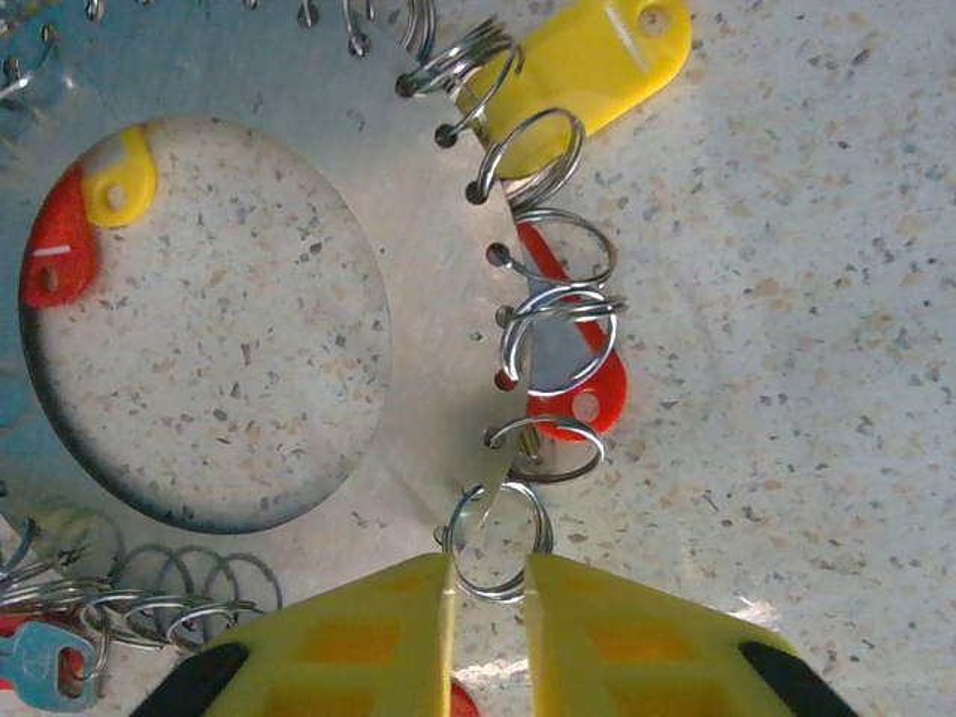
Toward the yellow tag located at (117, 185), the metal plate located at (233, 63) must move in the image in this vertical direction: down.
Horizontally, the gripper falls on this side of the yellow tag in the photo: right
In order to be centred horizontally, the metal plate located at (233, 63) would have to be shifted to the right.
